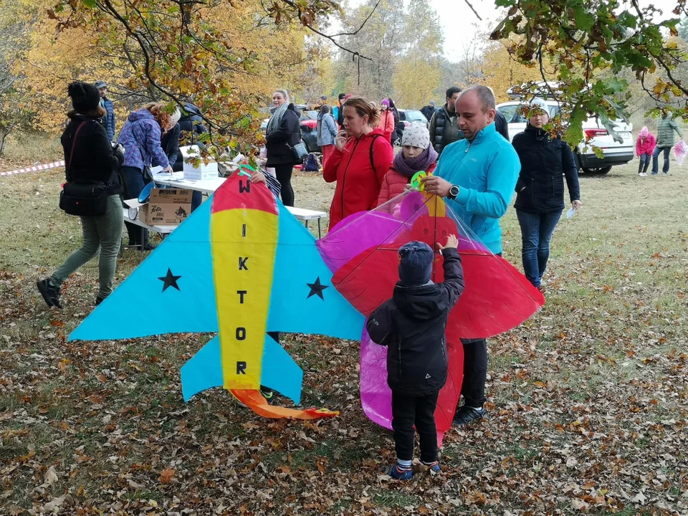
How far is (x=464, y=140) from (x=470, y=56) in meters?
30.3

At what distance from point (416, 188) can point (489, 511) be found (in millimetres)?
1862

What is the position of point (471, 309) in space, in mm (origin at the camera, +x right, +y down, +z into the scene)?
(768, 309, 3844)

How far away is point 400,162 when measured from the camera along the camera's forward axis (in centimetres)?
458

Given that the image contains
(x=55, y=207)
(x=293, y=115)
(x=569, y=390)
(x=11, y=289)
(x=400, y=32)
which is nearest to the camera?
(x=569, y=390)

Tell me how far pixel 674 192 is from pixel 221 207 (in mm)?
13424

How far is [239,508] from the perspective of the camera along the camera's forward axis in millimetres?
3438

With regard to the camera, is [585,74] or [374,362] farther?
[374,362]

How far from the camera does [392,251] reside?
3857 mm

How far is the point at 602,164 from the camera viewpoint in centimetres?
1695

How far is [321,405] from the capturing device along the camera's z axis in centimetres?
461

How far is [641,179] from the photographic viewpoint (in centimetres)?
1675

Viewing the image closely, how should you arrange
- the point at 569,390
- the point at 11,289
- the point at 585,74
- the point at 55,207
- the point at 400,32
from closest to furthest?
the point at 585,74, the point at 569,390, the point at 11,289, the point at 55,207, the point at 400,32

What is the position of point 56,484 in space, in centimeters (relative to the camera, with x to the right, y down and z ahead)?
(-162, 127, 357)

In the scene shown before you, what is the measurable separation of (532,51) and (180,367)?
3704 millimetres

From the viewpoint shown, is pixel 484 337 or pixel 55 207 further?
pixel 55 207

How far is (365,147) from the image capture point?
489 centimetres

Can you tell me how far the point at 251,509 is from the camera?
11.3ft

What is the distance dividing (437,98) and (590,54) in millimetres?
41402

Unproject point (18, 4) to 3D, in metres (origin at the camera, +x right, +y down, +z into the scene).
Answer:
(-9.46, -7.36, 18.50)

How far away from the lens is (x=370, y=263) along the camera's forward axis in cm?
388

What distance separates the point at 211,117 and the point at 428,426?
271 cm
